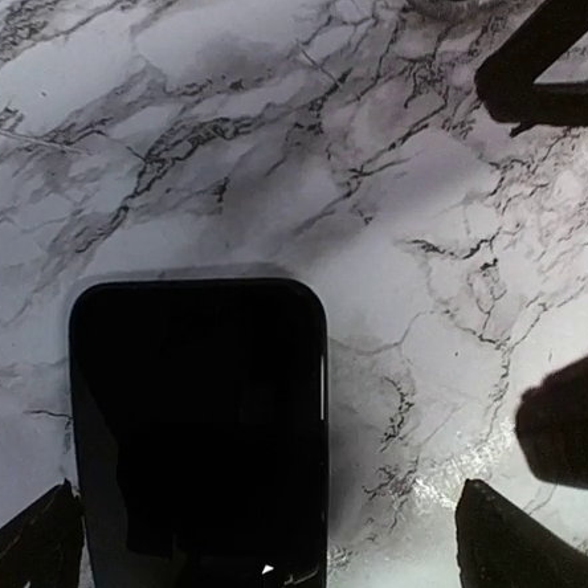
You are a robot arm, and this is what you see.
I need to center on the black phone near 197,376. Shift left or right?
left
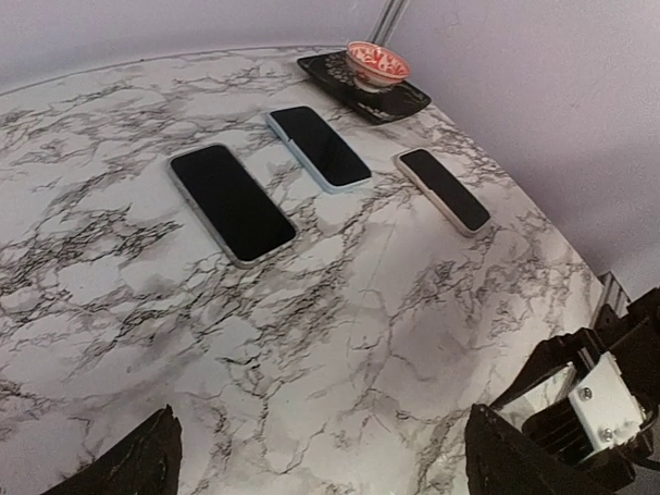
I need to center on the light blue case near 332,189. Shift left or right?
right
